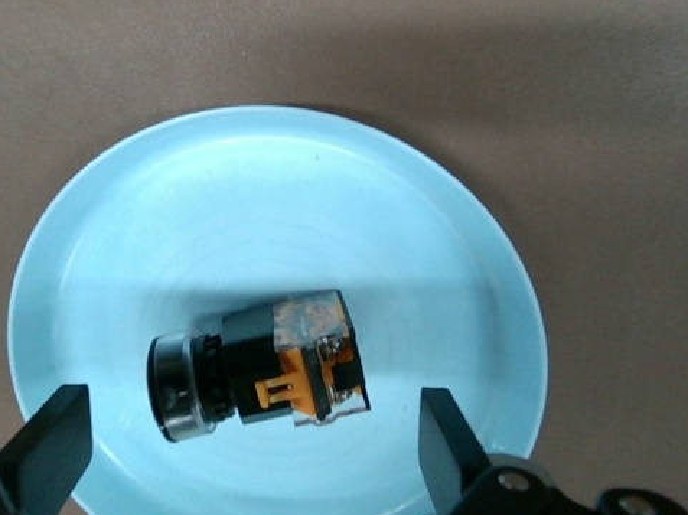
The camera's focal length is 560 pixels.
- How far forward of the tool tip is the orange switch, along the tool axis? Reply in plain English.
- To be level with the orange switch, the gripper must still advance 0.8 centimeters.
